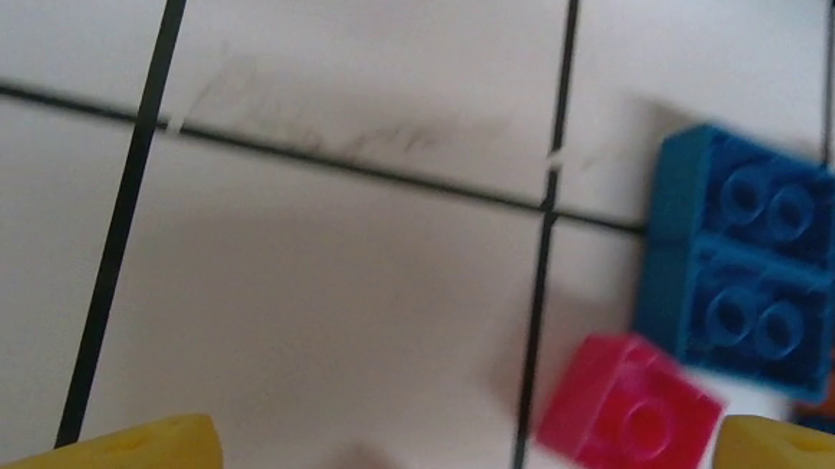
Sweeping your eyes across from the right edge, would the pink brick at [631, 423] be seen before or after the midpoint? -> Before
Where, left or right, would the pink brick at [631, 423] be in a left-right mirrored copy of the picture? -> Left
Dragging the blue brick at [746, 261] to the right in the image: toward the centre or away from the centre? -> Away from the centre
